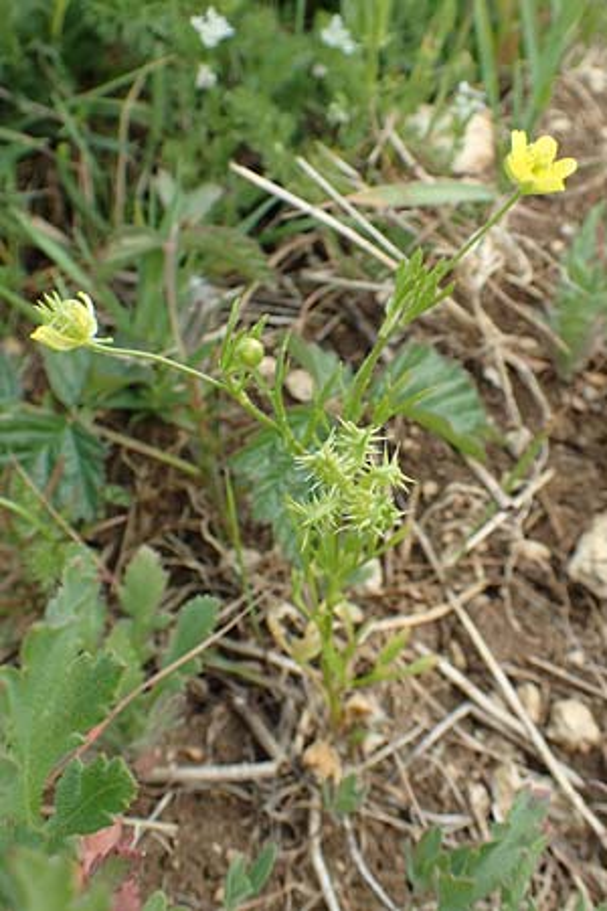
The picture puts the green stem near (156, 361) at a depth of 42.3 cm.
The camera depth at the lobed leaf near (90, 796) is 38.6 cm.
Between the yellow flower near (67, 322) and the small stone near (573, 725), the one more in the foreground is the yellow flower.
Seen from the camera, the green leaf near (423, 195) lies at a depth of 56.3 cm.
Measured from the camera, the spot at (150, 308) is 54.8 cm away.
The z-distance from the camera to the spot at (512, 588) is 54.9 cm.
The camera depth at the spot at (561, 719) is 51.8 cm.
